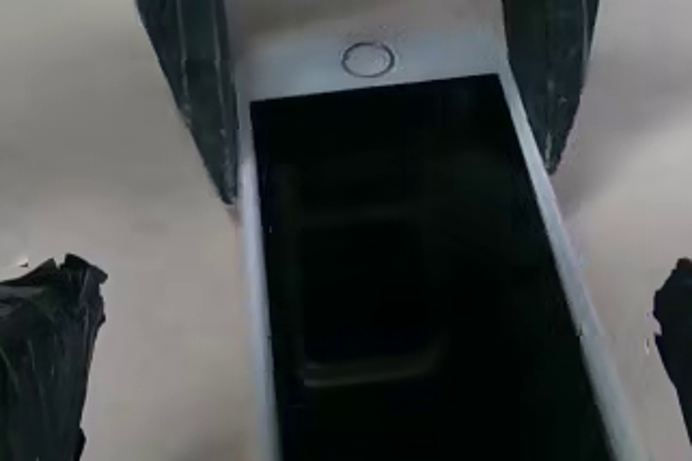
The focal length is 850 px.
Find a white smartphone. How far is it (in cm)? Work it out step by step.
Position in the image: (436, 233)
Edges: (254, 362), (597, 325)
Size in the image = √((597 − 254)² + (362 − 325)²) = 345 px
Actual size ≈ 5.5 cm
Distance = focal length × actual size ÷ size in the image = 850 × 5.5 ÷ 345 = 13.6 cm
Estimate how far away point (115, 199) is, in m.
0.165
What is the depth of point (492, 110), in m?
0.161
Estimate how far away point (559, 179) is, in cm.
16.8
